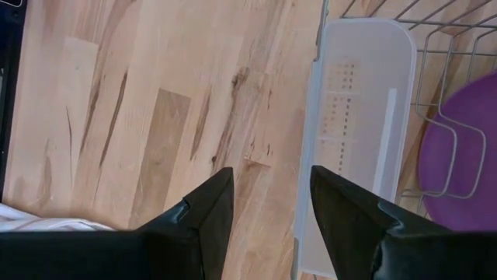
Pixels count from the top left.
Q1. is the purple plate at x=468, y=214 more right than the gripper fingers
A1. Yep.

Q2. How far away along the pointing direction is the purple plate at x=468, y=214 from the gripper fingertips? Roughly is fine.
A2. 13 cm.

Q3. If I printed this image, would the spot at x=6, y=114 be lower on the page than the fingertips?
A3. Nope.

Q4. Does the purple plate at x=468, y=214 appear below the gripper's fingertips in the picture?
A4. Yep.

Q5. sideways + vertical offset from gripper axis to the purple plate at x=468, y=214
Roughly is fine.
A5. Right: 23 cm, down: 12 cm.

